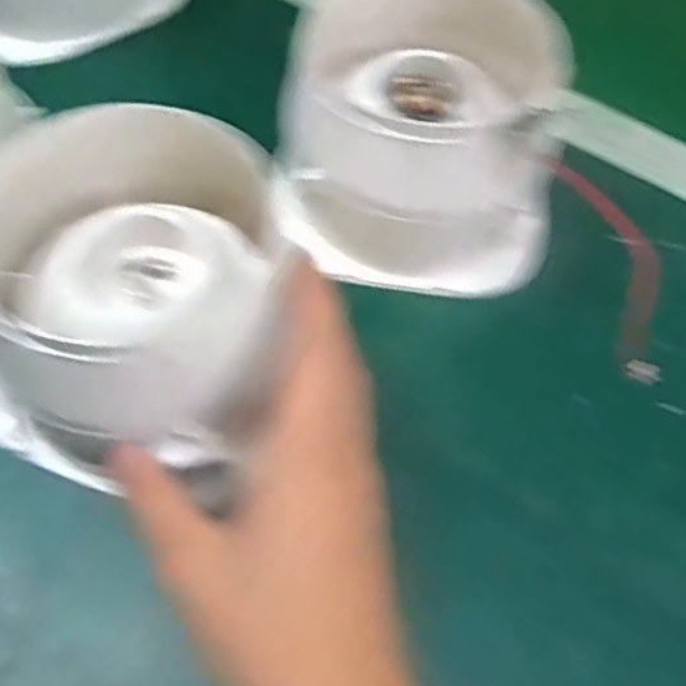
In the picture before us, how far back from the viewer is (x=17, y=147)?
1.005 ft

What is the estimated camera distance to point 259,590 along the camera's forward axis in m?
0.265

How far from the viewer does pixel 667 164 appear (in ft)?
1.425

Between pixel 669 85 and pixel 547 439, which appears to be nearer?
pixel 547 439

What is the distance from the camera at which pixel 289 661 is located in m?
0.252

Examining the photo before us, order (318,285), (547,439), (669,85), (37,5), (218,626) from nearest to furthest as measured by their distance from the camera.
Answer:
(218,626) → (318,285) → (547,439) → (37,5) → (669,85)

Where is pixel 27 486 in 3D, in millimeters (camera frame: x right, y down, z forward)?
(-133, 60, 349)

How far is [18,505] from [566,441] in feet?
0.772

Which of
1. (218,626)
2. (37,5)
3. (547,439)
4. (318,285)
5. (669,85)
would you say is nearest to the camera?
(218,626)

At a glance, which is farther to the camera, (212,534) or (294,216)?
(294,216)

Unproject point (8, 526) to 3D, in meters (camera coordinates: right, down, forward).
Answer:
(-0.136, 0.074, 0.338)

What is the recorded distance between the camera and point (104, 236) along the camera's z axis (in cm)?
31.9

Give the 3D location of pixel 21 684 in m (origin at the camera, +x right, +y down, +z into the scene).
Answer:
(-0.116, 0.122, 0.302)

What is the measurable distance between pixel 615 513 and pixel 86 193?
0.854ft

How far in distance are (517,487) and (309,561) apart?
12.3cm

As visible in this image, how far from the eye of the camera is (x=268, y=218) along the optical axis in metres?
0.308

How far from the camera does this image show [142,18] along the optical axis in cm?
49.4

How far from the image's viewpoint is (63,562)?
0.328m

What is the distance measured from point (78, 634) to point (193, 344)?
116 mm

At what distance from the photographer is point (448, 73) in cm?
38.2

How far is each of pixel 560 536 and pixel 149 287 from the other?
0.197 m
